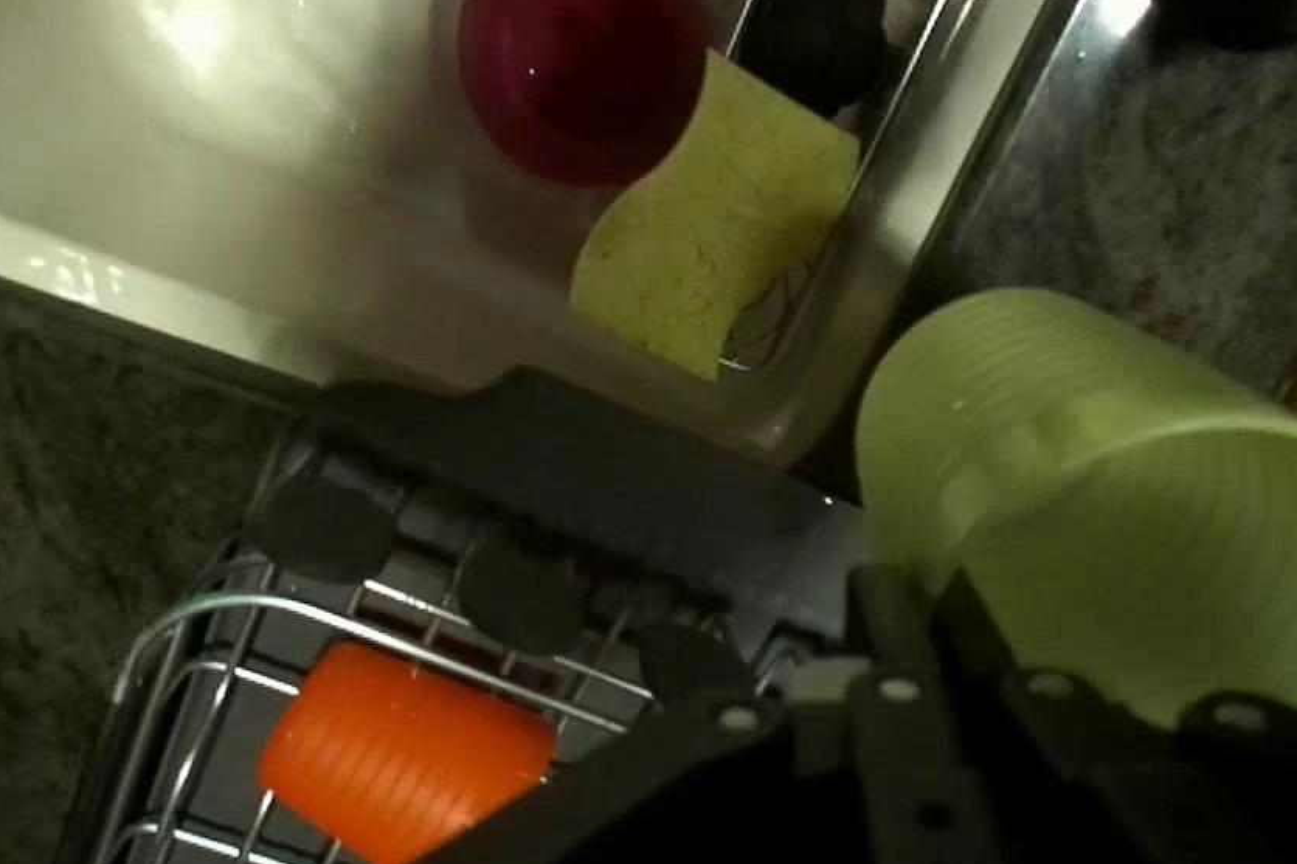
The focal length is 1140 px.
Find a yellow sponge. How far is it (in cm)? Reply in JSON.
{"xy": [720, 221], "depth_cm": 45.2}
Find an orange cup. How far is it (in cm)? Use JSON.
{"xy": [402, 753], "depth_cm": 38.2}
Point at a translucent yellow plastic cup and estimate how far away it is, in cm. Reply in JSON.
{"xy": [1181, 535], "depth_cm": 19.0}
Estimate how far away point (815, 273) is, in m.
0.467
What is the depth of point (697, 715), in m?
0.120
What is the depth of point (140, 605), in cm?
47.1
